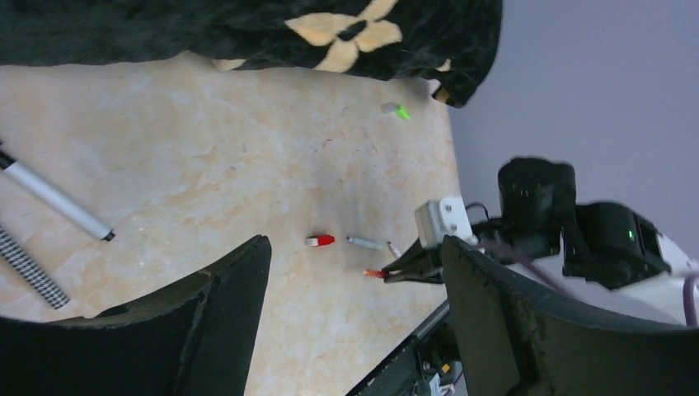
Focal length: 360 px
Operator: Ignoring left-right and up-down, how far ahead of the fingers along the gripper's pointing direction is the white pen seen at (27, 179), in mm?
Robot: I'd say 66 millimeters.
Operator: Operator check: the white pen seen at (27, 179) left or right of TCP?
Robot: Left, no doubt.
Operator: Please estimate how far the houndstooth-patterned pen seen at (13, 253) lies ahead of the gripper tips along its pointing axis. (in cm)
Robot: 2.8 centimeters or so.
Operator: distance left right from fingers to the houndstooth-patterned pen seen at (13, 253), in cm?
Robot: 20.3 centimeters left or so.
